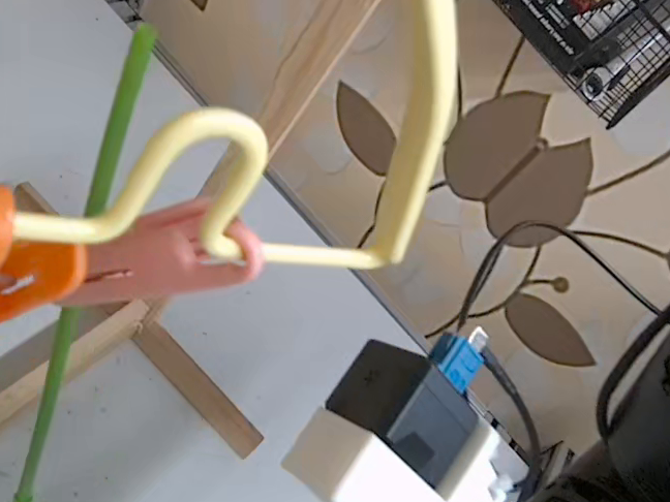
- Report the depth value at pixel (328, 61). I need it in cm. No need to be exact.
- Pixel (328, 61) sits about 39 cm away.
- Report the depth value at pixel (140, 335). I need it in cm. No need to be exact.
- Pixel (140, 335) sits about 55 cm away.
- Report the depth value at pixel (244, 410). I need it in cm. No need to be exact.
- Pixel (244, 410) sits about 57 cm away.
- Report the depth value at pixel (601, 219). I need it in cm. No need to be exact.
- Pixel (601, 219) sits about 70 cm away.
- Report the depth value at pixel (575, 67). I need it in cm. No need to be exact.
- Pixel (575, 67) sits about 52 cm away.
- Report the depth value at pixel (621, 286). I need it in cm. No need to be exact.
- Pixel (621, 286) sits about 72 cm away.
